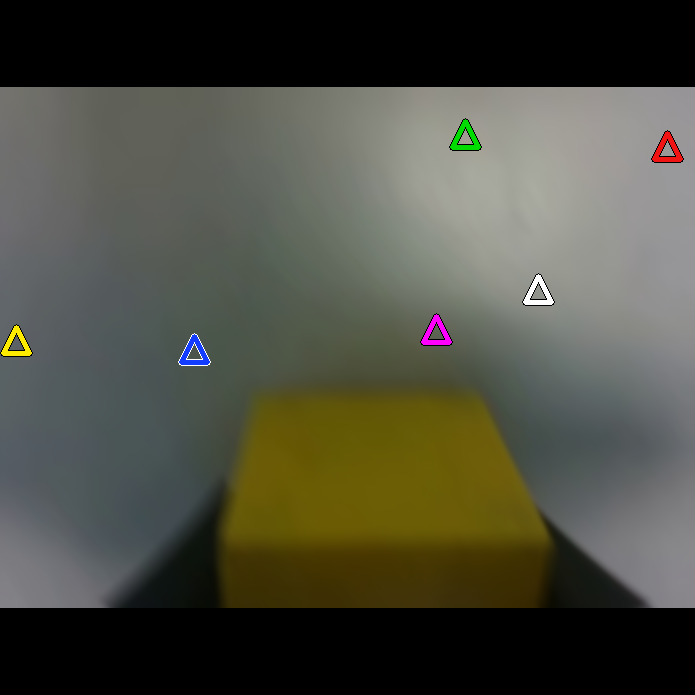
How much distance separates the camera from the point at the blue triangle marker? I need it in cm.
11.8 cm
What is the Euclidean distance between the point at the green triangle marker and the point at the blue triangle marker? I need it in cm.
5.9 cm
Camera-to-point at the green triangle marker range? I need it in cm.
10.6 cm
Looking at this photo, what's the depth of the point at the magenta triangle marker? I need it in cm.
11.9 cm
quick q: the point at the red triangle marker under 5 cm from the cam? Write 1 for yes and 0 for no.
0
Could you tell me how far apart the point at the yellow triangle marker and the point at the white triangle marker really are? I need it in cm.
9.1 cm
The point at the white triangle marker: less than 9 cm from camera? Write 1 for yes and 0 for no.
0
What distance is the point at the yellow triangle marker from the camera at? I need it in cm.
11.5 cm
